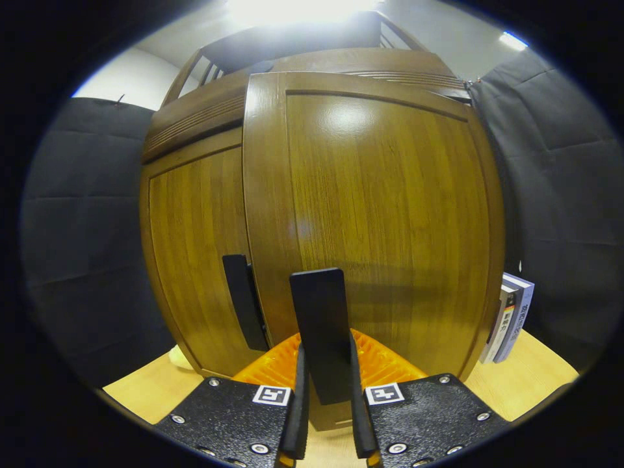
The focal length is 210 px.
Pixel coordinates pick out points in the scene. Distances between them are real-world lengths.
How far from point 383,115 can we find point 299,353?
0.233m

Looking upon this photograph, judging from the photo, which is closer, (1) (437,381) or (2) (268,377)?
(1) (437,381)

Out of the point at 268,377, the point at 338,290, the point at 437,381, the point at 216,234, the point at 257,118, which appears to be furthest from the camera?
the point at 216,234

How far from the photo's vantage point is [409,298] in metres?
0.180

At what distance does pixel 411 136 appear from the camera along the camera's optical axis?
17.0 cm

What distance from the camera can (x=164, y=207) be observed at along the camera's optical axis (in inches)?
10.63

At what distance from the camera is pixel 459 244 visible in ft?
0.608

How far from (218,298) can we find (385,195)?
0.838 feet

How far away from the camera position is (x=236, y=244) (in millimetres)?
247

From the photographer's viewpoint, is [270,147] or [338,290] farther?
[270,147]

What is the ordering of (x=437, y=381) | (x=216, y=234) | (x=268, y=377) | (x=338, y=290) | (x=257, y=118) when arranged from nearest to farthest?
1. (x=437, y=381)
2. (x=268, y=377)
3. (x=338, y=290)
4. (x=257, y=118)
5. (x=216, y=234)

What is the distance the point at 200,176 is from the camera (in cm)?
25.3

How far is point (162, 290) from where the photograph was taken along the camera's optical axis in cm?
28.9

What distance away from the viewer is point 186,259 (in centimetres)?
26.7

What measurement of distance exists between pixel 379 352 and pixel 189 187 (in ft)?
1.013

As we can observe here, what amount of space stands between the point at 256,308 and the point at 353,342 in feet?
0.427

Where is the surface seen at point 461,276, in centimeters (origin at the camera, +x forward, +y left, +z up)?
(18.8, -16.9, -5.4)

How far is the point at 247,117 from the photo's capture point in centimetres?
14.5

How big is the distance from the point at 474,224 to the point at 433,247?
67 millimetres

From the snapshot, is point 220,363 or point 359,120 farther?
point 220,363

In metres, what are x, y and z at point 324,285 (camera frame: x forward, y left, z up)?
(0.117, -0.007, -0.033)

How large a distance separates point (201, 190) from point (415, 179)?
0.862 feet

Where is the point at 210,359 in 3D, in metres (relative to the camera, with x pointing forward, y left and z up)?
(0.291, 0.197, -0.261)
